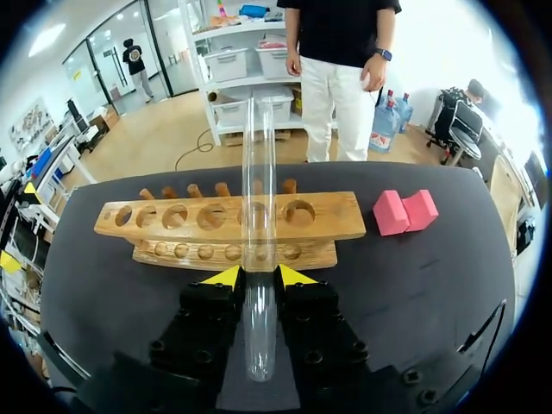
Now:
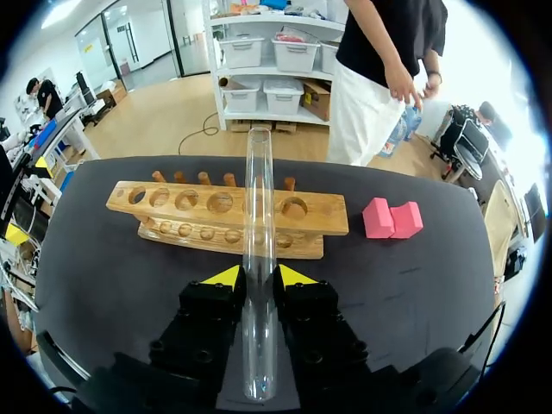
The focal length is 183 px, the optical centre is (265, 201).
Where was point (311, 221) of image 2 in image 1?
[320, 225]
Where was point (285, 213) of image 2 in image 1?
[290, 221]
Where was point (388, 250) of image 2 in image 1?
[405, 245]
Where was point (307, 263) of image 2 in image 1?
[319, 272]
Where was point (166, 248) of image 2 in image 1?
[164, 271]
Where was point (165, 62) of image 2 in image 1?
[153, 84]
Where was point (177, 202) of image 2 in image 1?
[165, 220]
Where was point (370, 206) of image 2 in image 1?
[381, 200]
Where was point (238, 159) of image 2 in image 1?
[233, 169]
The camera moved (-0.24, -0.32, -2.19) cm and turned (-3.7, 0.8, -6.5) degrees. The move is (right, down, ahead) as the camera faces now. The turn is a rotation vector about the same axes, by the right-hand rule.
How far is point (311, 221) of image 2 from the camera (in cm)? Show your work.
In image 1: (320, 225)
Lens distortion: small
Corrected for the turn = (320, 225) rotated by (3.7, -0.8, 6.5) degrees = (314, 219)
Parallax in x = 314 - 311 = 3 px, too small to triangulate
Depth ~ 13.6 cm
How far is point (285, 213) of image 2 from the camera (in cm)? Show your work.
In image 1: (290, 221)
Lens distortion: small
Corrected for the turn = (290, 221) rotated by (3.7, -0.8, 6.5) degrees = (286, 212)
Parallax in x = 286 - 285 = 1 px, too small to triangulate
Depth ~ 14.3 cm
